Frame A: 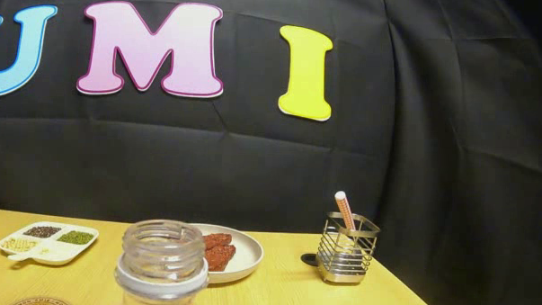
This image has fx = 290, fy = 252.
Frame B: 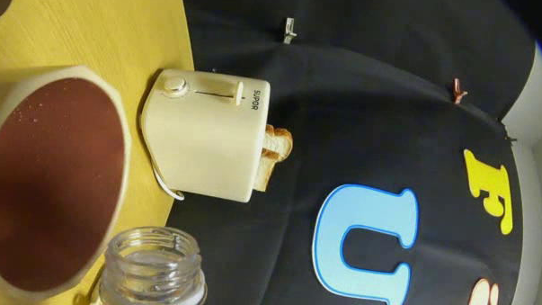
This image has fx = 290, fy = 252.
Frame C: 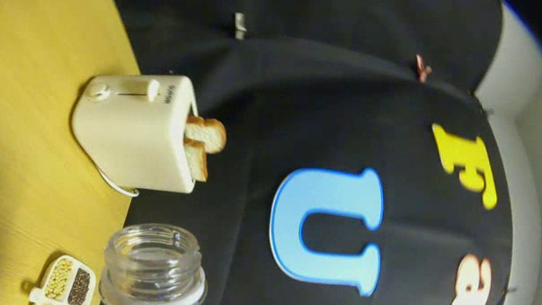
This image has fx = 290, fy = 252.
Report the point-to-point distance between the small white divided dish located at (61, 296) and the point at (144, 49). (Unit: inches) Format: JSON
{"value_in": 38.1}
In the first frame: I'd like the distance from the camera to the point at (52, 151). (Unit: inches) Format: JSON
{"value_in": 21.2}
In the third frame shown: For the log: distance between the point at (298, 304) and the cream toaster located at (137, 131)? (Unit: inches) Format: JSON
{"value_in": 19.6}
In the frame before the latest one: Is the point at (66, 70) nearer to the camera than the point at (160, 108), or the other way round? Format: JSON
{"value": "point at (66, 70)"}
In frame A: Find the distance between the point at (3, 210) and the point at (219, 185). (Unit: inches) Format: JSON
{"value_in": 21.7}
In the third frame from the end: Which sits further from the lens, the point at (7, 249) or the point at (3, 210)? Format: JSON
{"value": "point at (3, 210)"}
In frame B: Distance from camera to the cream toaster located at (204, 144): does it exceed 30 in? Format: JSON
{"value": false}
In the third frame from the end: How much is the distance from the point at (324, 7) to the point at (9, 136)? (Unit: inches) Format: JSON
{"value_in": 37.4}
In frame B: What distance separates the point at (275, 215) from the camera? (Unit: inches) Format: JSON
{"value_in": 25.3}
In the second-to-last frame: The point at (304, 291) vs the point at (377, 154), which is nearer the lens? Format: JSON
{"value": "point at (304, 291)"}
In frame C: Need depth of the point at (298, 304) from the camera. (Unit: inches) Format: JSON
{"value_in": 21.4}
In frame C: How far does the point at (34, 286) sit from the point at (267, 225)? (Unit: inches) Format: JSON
{"value_in": 19.1}
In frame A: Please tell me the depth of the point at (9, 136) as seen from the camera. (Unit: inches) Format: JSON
{"value_in": 19.7}
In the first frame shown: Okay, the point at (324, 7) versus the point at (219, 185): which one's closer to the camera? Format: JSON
{"value": "point at (219, 185)"}
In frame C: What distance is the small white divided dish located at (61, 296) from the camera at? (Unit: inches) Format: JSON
{"value_in": 11.2}
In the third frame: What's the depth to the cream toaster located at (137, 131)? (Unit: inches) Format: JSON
{"value_in": 13.7}
